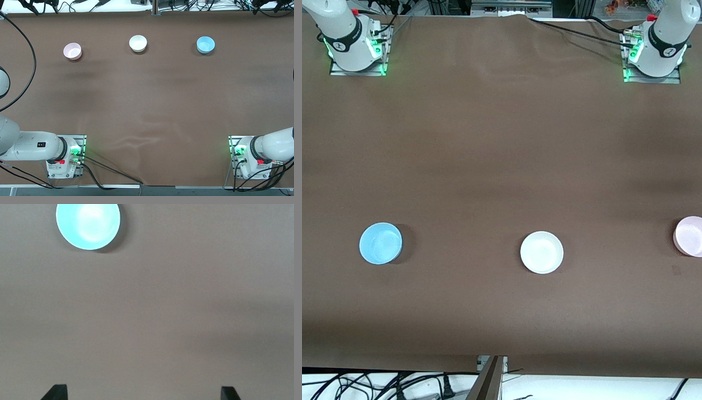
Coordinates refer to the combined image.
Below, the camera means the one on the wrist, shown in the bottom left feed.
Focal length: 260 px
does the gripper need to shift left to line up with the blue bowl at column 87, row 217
yes
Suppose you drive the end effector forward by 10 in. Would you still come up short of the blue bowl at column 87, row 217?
yes
